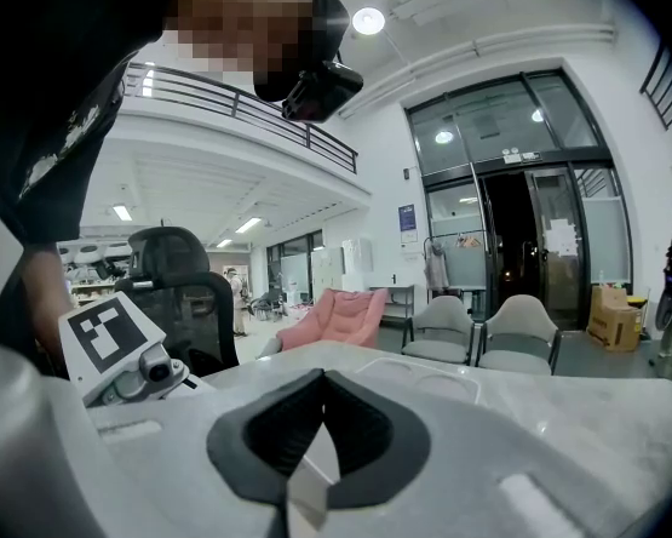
1. What's the camera depth reading for point (409, 207), in m? Digits only.
3.13
2. How much farther away does point (248, 344) sit than point (474, 187), in m? Digits only.
0.66
3. Check which of point (250, 355) and point (227, 217) is farther from the camera.
point (227, 217)
4. Find the distance between point (230, 155) and the camera. In m, please. Digits only.
1.70
5. Using depth, how far is point (409, 207) from point (474, 187), in m? Digits only.
1.19
6. How far into the scene is point (437, 235), counting from the camera, in m? Digits only.
3.08
